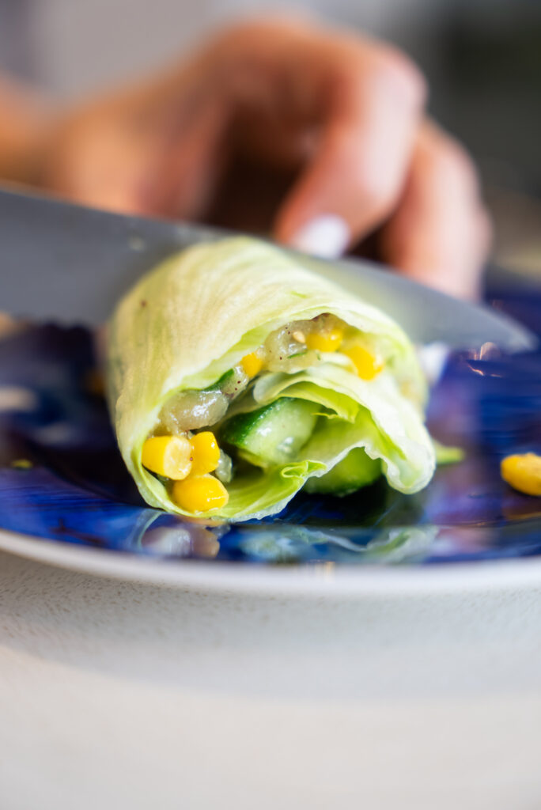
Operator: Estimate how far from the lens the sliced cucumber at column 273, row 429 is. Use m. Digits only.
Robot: 0.198
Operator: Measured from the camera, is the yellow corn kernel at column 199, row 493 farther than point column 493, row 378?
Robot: no
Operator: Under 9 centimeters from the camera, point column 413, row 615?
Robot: no
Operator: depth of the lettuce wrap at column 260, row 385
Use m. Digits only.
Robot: 0.199
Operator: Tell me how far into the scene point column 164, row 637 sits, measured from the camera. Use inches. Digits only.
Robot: 7.1
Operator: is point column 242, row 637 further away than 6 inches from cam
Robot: yes
